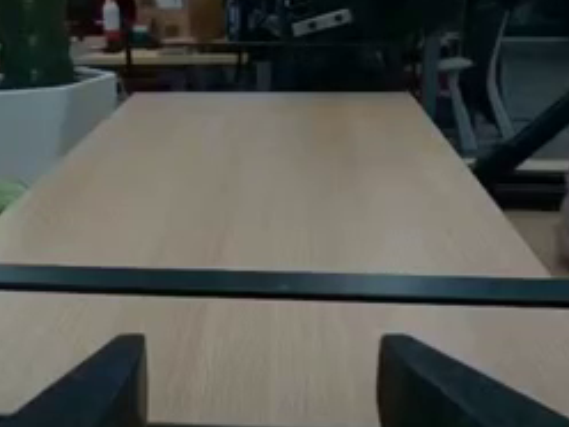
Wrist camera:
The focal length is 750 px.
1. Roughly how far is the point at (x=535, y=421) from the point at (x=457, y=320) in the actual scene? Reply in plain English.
That's roughly 12.1 centimeters.
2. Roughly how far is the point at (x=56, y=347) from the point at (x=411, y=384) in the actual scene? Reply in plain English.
That's roughly 11.5 centimeters.
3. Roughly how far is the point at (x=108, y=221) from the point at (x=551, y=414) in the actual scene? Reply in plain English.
That's roughly 21.9 centimeters.
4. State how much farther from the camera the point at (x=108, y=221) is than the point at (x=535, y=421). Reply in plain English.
The point at (x=108, y=221) is farther by 19.9 centimeters.
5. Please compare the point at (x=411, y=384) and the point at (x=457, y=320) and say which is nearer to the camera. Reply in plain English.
The point at (x=411, y=384) is closest.
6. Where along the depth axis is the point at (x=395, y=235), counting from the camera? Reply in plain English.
Approximately 27.1 centimeters.
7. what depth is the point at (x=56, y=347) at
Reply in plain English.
Estimated at 18.1 centimeters.
